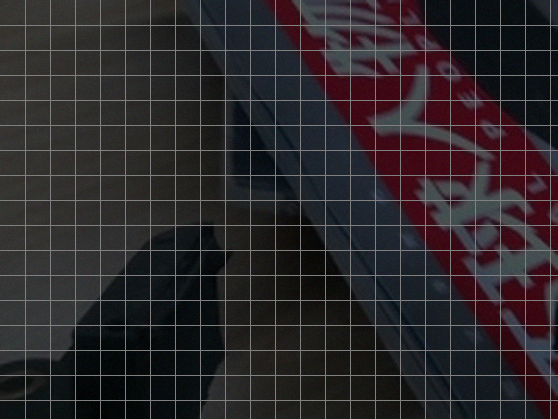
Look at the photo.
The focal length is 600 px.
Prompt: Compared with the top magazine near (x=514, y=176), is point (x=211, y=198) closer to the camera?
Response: no

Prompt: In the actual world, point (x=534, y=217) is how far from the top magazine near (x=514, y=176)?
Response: approximately 11mm

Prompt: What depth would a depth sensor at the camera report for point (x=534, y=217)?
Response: approximately 132mm

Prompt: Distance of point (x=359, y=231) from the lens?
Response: approximately 116mm

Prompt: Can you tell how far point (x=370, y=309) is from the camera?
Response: approximately 112mm

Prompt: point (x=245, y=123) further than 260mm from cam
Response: no

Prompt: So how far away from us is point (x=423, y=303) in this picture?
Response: approximately 111mm

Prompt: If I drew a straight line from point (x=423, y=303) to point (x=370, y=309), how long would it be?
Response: approximately 10mm

